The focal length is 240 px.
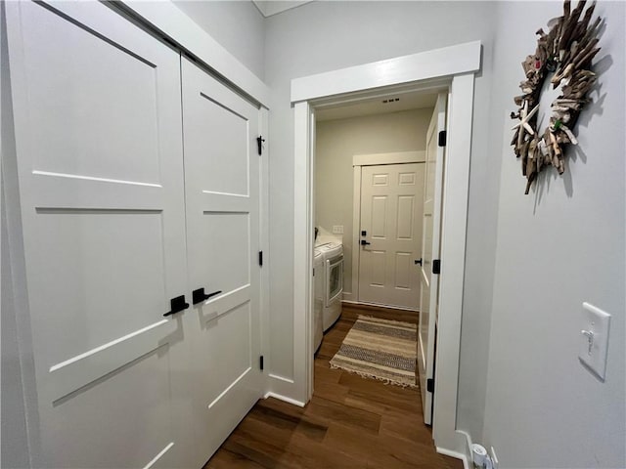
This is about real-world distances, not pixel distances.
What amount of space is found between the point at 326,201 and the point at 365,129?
1.19 meters

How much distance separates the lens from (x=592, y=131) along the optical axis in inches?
20.7

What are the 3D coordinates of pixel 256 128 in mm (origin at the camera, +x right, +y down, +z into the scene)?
(-376, -710, 1604)

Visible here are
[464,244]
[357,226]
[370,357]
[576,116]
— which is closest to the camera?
[576,116]

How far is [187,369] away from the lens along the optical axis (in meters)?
1.18

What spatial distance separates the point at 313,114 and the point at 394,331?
2475 mm

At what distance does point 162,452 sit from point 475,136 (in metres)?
2.13

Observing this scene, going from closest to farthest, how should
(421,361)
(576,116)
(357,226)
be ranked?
(576,116)
(421,361)
(357,226)

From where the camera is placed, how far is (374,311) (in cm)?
341

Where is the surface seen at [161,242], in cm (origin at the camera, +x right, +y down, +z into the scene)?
(-65, 4, 104)

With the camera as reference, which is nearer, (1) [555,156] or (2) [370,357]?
(1) [555,156]

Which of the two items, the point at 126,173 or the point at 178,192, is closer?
the point at 126,173

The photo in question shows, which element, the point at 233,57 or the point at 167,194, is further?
the point at 233,57

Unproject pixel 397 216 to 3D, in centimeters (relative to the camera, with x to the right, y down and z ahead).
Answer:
(122, -26, 345)

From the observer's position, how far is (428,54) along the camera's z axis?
128 centimetres

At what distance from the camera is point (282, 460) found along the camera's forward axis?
4.43 ft

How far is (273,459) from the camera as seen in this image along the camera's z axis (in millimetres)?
1354

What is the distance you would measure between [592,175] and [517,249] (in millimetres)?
444

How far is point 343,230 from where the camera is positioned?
3750mm

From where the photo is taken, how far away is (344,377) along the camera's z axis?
205 centimetres

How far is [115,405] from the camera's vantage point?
0.90 m

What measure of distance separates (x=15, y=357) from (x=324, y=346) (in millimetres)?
2271

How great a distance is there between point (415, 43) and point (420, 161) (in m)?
2.11
